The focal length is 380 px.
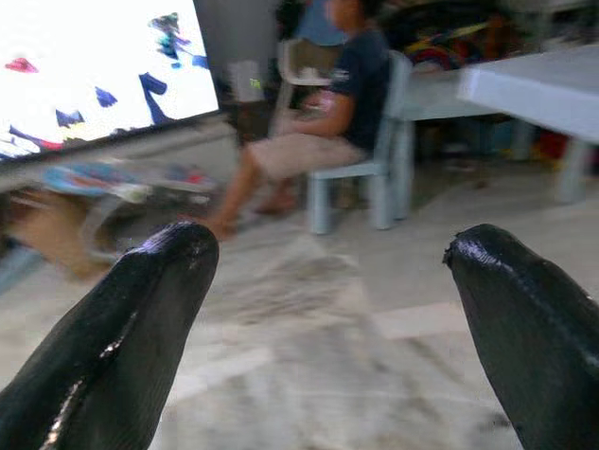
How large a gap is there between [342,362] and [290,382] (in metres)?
0.15

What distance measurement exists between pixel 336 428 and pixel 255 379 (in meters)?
0.25

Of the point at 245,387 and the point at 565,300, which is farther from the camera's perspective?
the point at 245,387

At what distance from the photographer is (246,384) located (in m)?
1.01

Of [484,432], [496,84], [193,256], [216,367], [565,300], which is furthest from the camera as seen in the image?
[216,367]

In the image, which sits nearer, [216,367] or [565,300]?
[565,300]

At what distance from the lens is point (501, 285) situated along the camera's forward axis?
8.0 cm

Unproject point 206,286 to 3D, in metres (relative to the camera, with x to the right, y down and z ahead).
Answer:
(-0.024, 0.016, 0.101)

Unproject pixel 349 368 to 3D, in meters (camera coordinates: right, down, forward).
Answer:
(0.131, 0.375, 1.013)

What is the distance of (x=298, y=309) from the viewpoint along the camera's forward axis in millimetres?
1212

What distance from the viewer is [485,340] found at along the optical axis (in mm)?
88

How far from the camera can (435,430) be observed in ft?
2.84

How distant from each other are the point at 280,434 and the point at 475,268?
94.0 cm

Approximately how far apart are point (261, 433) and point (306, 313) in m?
0.38

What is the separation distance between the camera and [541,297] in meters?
0.07

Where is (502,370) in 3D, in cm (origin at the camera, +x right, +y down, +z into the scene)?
(4.3, 3.1, 8.1)

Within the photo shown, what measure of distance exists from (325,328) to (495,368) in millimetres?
1083

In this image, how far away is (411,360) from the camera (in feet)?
3.30

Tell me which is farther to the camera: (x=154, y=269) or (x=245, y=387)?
(x=245, y=387)

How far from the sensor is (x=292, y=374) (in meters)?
1.01

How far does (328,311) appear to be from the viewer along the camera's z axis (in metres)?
1.19

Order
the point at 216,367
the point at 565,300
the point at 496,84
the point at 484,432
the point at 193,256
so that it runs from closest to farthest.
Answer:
the point at 565,300, the point at 193,256, the point at 496,84, the point at 484,432, the point at 216,367

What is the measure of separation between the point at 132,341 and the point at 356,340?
107.9 cm
